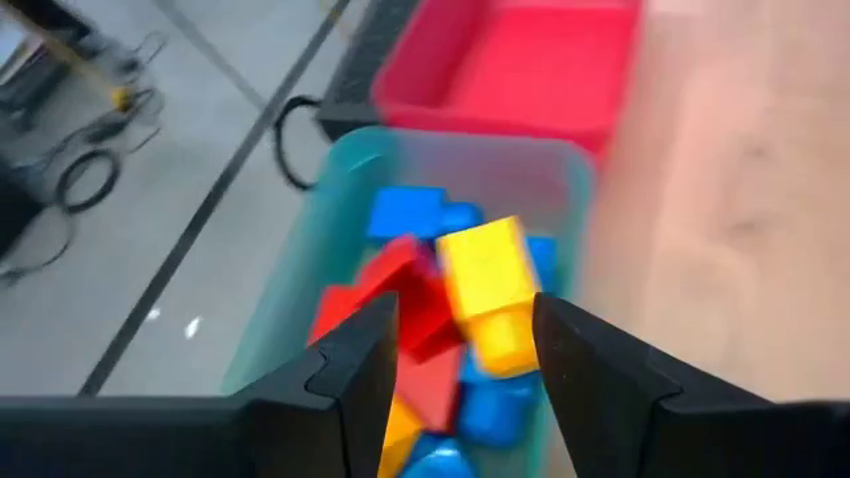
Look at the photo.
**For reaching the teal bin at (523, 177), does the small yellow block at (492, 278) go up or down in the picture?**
Up

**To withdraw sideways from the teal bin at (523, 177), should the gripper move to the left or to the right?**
Left

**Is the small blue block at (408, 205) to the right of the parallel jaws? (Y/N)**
N

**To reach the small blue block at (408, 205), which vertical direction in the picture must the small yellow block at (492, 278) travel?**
Up

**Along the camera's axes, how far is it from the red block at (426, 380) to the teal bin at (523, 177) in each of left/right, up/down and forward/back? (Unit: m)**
0.047 metres to the right, 0.090 metres up, 0.027 metres forward

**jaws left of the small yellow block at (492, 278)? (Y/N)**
Y

